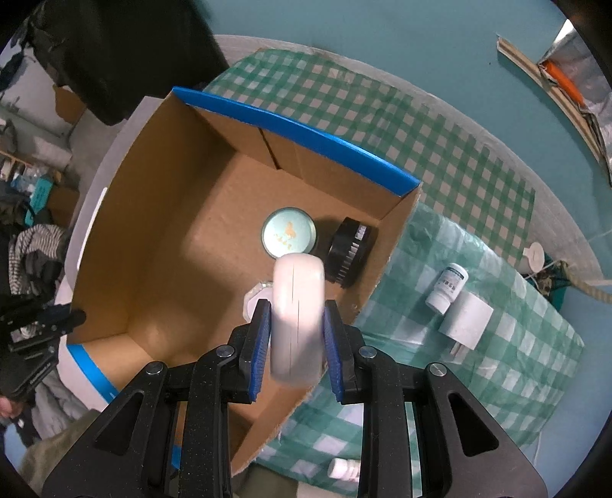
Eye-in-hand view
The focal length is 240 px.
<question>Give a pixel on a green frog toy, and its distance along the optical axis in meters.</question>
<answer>not in frame</answer>
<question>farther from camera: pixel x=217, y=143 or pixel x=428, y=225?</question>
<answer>pixel x=217, y=143</answer>
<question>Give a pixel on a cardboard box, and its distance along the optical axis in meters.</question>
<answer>x=160, y=246, 0.260 meters</answer>
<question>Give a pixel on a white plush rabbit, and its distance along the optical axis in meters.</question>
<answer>not in frame</answer>
